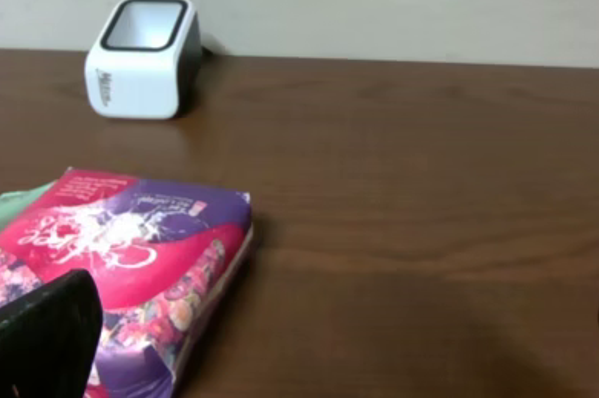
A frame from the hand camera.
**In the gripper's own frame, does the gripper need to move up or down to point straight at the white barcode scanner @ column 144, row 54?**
Down.

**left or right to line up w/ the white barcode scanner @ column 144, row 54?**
left

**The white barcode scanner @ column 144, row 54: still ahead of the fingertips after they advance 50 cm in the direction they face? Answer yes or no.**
No.

